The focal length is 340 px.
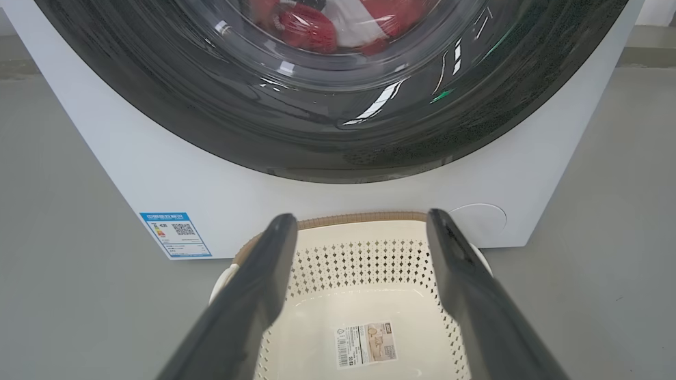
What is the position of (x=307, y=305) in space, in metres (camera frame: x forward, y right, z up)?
(0.510, -0.044, -0.170)

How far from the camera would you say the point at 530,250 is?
1.761 feet

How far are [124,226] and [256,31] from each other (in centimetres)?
47.4

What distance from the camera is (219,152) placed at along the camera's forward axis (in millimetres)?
355

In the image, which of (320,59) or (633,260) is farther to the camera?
(633,260)

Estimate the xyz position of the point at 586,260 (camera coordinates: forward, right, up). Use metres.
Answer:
(0.513, 0.403, -0.118)

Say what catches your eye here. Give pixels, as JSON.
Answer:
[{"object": "door glass", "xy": [208, 94]}]

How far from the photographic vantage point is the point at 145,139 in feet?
1.266

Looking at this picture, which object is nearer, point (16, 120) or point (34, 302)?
point (34, 302)

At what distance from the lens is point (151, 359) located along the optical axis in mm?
479

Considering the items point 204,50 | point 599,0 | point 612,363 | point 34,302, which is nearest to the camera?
point 599,0

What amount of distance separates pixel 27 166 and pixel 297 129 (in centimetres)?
80.3

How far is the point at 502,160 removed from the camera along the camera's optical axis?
0.393 meters

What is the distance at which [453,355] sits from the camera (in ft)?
1.402

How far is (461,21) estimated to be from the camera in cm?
29.4

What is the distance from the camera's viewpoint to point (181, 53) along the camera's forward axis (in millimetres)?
302

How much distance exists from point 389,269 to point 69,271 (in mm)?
526

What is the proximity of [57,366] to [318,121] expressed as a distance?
49.1 centimetres
